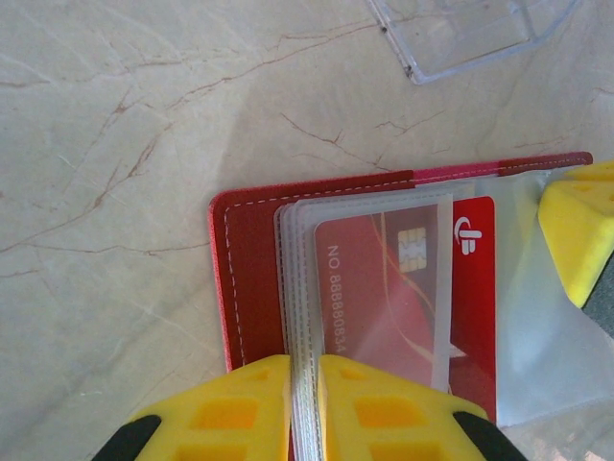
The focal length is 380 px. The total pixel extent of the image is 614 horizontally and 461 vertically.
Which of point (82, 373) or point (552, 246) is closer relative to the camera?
point (82, 373)

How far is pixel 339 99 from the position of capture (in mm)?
95

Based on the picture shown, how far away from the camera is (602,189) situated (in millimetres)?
113

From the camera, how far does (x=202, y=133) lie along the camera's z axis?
0.264ft

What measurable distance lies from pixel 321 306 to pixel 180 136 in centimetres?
4.9

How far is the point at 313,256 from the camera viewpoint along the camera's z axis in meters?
0.087

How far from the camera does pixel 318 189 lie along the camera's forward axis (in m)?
0.096

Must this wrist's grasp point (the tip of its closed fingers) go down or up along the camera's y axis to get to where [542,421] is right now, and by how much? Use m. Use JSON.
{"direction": "down", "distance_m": 0.055}

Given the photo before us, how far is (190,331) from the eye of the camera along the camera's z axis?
3.40 inches

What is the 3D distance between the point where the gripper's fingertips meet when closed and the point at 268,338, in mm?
13

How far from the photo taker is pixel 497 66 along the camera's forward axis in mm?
122

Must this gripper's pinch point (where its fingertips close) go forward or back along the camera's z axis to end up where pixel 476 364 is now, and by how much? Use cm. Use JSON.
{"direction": "forward", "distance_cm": 2.3}

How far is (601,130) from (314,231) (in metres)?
0.152

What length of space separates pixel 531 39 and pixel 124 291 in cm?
14.8

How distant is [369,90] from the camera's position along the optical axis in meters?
0.099

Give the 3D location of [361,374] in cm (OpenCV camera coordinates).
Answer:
(1.2, 3.0, 7.8)

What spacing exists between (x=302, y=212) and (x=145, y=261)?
0.116ft

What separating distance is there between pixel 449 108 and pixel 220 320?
3.57 inches

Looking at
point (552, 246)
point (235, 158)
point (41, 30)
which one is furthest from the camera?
point (552, 246)

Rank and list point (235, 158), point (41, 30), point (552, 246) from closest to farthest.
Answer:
point (41, 30) < point (235, 158) < point (552, 246)

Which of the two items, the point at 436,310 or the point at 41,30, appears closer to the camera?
the point at 41,30

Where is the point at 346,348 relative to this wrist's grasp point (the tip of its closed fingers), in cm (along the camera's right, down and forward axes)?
(1.1, -0.6, 0.2)

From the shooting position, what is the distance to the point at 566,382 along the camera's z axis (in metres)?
0.160

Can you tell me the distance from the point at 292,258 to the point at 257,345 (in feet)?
0.075

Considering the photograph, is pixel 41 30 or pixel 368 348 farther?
pixel 368 348

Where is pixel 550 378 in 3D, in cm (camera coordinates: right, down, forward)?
(10.3, 6.1, 15.4)

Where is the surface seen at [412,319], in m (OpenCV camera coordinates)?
(0.030, 0.024, 0.101)
